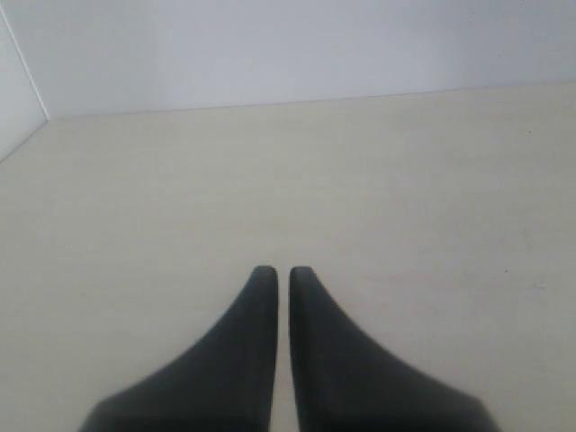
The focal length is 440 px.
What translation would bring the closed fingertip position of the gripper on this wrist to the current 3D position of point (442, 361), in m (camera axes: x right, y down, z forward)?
(0.101, 0.077, 0.175)

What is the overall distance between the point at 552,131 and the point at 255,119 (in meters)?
0.379

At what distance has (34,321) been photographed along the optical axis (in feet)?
1.188

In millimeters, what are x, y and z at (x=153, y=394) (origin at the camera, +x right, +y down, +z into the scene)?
(-17, 26, 58)

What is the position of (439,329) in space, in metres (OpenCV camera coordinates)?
(0.108, 0.095, 0.315)

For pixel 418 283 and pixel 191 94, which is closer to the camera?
pixel 418 283

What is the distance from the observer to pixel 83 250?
431mm

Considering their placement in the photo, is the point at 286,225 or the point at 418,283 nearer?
the point at 418,283

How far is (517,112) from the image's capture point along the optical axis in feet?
1.899

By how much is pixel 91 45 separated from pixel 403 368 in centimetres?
67.9

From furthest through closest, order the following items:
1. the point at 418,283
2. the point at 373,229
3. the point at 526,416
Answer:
1. the point at 373,229
2. the point at 418,283
3. the point at 526,416

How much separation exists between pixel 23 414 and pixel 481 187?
0.429 m

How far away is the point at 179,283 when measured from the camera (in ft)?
1.246

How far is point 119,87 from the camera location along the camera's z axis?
0.668 meters

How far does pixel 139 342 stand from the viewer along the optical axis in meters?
0.333

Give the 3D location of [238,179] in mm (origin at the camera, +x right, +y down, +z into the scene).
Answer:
(-56, -19, 511)

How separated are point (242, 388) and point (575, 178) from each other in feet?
1.602

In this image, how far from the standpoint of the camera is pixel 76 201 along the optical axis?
51.0 centimetres

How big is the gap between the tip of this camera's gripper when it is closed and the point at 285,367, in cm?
20.5

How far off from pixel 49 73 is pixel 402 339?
0.621 metres

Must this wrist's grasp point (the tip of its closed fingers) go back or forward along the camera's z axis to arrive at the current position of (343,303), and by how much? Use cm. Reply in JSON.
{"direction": "forward", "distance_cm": 22.3}

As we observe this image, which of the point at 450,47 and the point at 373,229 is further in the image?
the point at 450,47

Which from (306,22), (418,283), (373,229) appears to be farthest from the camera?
(306,22)

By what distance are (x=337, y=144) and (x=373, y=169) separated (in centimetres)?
7.6

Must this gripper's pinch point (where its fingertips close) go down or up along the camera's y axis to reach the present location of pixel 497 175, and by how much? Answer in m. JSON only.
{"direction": "up", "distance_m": 0.054}

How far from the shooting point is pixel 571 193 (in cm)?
42.8

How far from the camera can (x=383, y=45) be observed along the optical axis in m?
0.618
